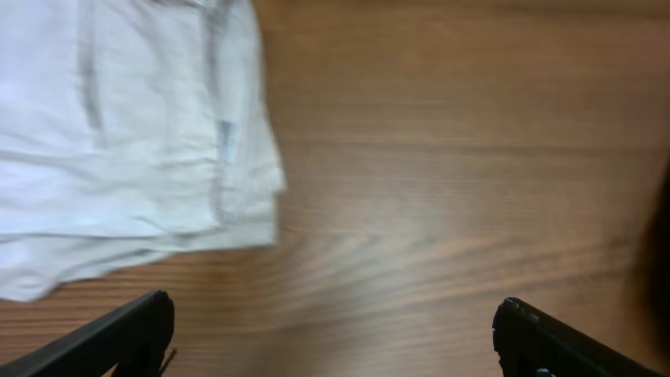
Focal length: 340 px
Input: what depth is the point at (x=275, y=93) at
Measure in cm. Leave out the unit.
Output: 33.2
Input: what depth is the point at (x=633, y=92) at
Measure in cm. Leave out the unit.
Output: 36.0
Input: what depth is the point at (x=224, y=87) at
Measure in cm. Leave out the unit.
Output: 29.9
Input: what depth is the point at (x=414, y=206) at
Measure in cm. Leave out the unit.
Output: 31.3
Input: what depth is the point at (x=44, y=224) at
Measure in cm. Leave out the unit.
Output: 24.1
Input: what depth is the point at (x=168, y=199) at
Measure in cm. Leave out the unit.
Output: 25.8
